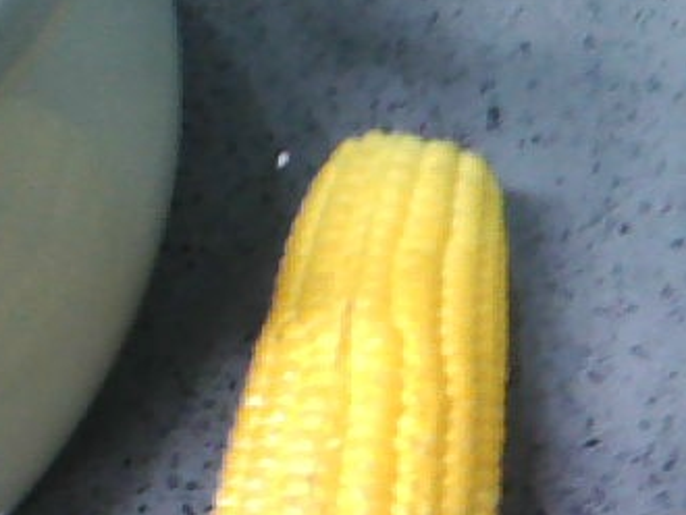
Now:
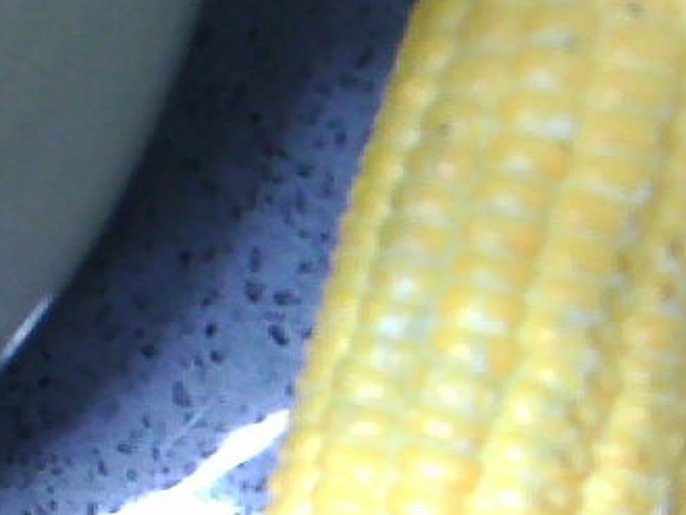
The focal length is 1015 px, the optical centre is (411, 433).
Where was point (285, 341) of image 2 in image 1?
[193, 514]
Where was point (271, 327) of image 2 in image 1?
[183, 505]
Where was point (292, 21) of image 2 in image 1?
[203, 315]
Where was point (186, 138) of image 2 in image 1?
[132, 387]
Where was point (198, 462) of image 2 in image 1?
out of view
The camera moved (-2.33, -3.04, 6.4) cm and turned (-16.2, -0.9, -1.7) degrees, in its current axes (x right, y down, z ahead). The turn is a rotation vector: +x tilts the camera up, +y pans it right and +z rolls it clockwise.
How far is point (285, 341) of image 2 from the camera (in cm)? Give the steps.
Same point in image 1: (193, 514)
Lens distortion: small
With the camera's turn undone = (193, 514) rotated by (16.2, 0.9, 1.7) degrees = (208, 218)
Disparity in y = 218 − 341 = -123 px
Pixels from centre = 218 − 433 = -215 px
Depth = (focal length × move down − pixels from centre × move ahead) ÷ disparity = (1015 × (-3.04) − (-215) × 6.4) ÷ (-123) = (-3085.6 − (-1376)) ÷ (-123) = -1709.6 ÷ (-123) = 13.9 cm
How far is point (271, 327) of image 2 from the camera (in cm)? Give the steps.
Same point in image 1: (183, 505)
Lens distortion: small
With the camera's turn undone = (183, 505) rotated by (16.2, 0.9, 1.7) degrees = (197, 208)
Disparity in y = 208 − 327 = -119 px
Pixels from centre = 208 − 433 = -225 px
Depth = (focal length × move down − pixels from centre × move ahead) ÷ disparity = (1015 × (-3.04) − (-225) × 6.4) ÷ (-119) = (-3085.6 − (-1440)) ÷ (-119) = -1645.6 ÷ (-119) = 13.8 cm
